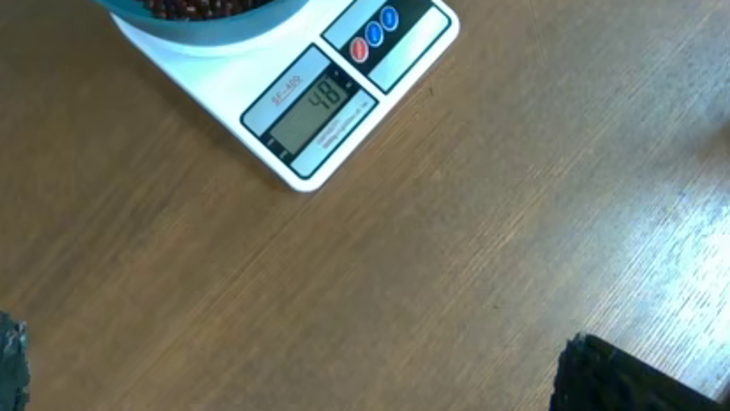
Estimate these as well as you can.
### How far apart are the fingertips and the white scale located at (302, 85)?
About 266 mm

